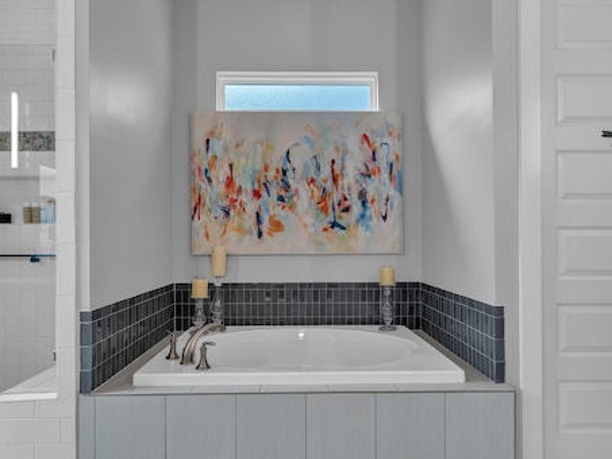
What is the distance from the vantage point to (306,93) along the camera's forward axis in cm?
358

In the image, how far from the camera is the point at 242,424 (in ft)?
7.35

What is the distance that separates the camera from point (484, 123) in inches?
97.9

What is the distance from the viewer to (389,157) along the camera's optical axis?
349cm

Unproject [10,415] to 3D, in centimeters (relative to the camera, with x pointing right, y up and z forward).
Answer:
(-107, -67, 222)

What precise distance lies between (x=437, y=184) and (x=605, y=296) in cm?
98

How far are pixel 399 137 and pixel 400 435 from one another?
180 cm

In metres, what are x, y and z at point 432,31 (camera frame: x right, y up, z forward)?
(0.67, 1.04, 3.25)

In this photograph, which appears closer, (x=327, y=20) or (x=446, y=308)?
(x=446, y=308)

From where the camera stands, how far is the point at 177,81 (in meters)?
3.50

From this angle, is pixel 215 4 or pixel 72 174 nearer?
pixel 72 174

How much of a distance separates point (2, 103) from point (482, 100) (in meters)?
1.94

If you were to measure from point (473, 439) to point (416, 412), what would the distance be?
231 millimetres

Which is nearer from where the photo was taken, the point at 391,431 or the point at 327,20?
the point at 391,431

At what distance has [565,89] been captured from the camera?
2.62 m

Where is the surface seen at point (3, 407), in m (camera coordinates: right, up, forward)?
(-1.10, -0.65, 2.22)

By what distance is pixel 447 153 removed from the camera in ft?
9.82

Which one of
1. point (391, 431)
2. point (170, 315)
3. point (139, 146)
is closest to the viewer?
point (391, 431)

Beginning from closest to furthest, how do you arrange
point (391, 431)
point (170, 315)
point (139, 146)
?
point (391, 431)
point (139, 146)
point (170, 315)

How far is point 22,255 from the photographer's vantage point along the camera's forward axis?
249 centimetres

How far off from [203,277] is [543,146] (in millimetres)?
1936

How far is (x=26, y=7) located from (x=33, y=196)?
4.60ft

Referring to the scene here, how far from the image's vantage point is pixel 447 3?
298 centimetres
